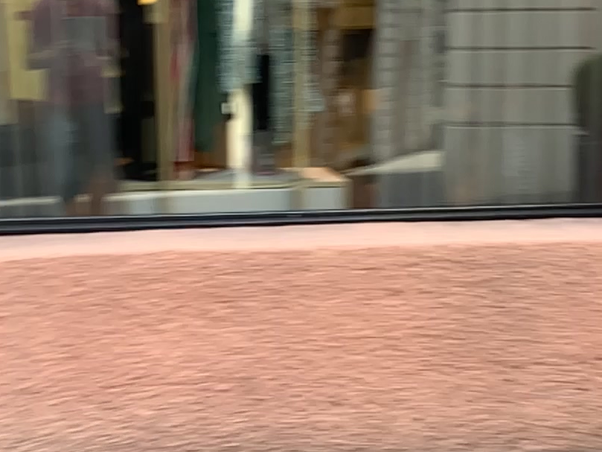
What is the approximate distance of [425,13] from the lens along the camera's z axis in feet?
11.9

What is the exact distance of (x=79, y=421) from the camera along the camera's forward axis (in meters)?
3.16

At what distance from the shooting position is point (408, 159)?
3677mm

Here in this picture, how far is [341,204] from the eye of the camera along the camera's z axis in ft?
12.4

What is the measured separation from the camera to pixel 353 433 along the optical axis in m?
3.29

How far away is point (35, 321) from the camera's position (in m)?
3.10

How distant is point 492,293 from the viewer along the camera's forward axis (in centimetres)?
332
